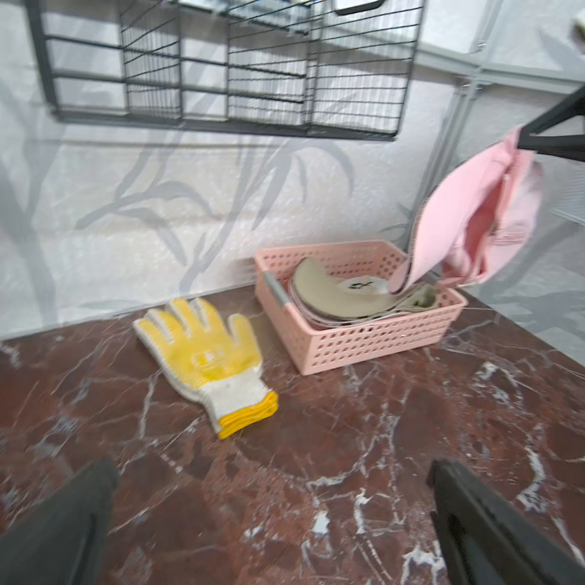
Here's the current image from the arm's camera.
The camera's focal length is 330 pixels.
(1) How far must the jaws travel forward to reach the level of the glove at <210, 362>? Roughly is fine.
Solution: 29 centimetres
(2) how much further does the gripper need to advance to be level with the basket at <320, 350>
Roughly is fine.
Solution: 29 centimetres
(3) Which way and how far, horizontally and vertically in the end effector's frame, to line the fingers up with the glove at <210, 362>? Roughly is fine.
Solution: Left by 8 centimetres, down by 19 centimetres
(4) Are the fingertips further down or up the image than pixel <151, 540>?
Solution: Up
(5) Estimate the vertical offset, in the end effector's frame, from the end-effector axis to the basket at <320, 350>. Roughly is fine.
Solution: Down by 17 centimetres
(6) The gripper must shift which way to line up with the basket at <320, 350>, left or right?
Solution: Right
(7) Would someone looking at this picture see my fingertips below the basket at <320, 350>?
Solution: Yes
